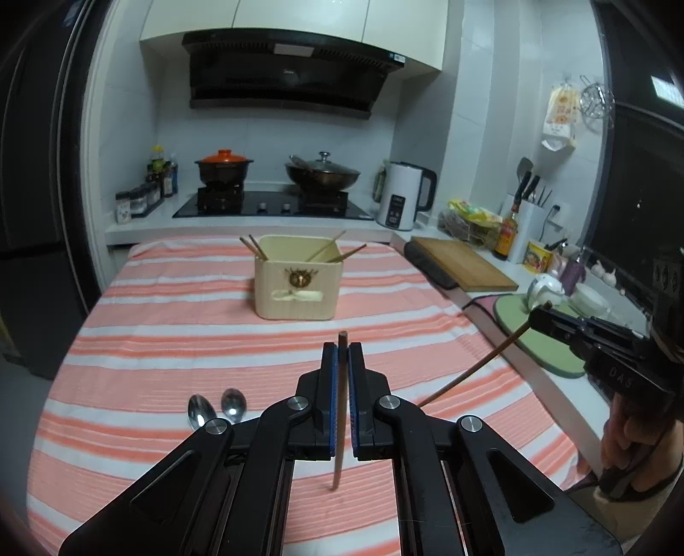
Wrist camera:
From the viewpoint of this photo, the point at (x=493, y=160) is 880mm away.
Seen from the camera, the point at (x=404, y=299) lies at a depth of 623mm.
From where the picture was taken, the point at (x=275, y=365) is about 394mm away.
From the lens, the point at (x=296, y=479) is about 241mm away.
Between the point at (x=343, y=178) and the point at (x=404, y=299), the distance is 583mm.
